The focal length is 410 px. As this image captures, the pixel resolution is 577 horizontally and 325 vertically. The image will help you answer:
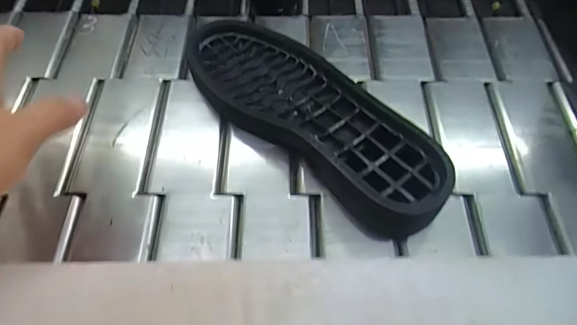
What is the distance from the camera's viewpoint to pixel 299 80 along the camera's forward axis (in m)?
0.394

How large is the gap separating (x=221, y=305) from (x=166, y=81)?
247 millimetres

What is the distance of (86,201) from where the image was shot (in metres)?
0.336

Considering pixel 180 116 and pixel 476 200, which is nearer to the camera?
pixel 476 200

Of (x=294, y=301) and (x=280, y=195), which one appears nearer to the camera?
(x=294, y=301)

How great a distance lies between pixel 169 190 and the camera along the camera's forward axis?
34.0cm

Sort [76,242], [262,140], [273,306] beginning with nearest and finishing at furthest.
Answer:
[273,306], [76,242], [262,140]

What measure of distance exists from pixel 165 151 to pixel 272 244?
0.128m

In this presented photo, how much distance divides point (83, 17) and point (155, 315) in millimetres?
357

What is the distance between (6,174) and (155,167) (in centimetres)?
14.1

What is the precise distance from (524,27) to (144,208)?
0.441m

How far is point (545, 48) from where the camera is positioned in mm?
433

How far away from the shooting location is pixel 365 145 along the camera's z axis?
345 mm

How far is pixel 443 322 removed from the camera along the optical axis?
0.792ft

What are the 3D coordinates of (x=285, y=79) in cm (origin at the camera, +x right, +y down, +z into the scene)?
(-0.3, -8.0, 39.7)

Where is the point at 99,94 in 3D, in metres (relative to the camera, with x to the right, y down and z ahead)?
(-0.183, -0.066, 0.396)

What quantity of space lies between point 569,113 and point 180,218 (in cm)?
36.7

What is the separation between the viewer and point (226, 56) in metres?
0.411

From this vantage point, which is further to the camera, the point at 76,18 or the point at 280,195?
the point at 76,18

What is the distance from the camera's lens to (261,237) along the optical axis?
32.0cm

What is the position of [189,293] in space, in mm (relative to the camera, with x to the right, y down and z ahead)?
(-59, 78, 244)

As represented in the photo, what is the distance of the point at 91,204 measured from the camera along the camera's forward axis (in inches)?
13.12

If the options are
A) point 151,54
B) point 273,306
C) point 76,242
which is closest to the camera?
point 273,306
